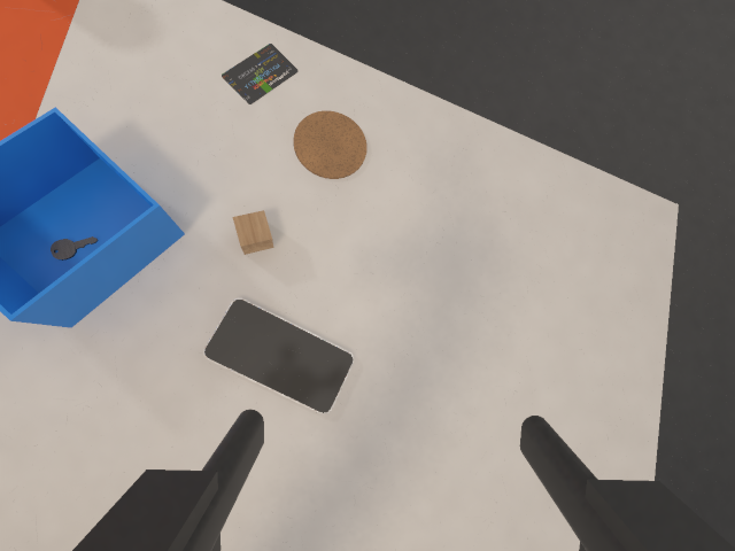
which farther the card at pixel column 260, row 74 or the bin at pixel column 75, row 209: the card
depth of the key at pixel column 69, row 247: 38.0 centimeters
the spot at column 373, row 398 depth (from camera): 41.9 centimeters
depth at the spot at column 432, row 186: 49.3 centimeters
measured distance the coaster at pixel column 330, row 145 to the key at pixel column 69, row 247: 31.4 centimeters
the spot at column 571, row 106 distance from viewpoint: 165.9 centimeters
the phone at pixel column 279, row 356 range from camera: 39.9 centimeters
